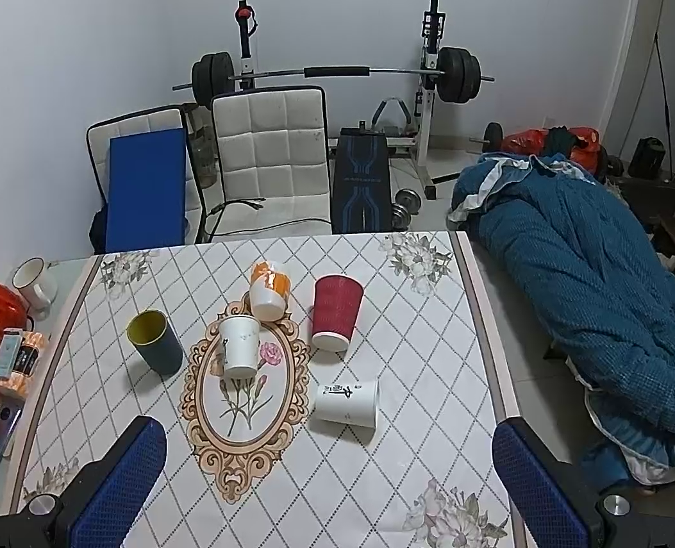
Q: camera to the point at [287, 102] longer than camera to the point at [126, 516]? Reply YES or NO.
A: YES
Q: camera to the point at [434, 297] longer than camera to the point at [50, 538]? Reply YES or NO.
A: YES
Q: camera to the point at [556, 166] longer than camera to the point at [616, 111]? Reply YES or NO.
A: NO
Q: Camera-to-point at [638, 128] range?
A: approx. 2.34 meters
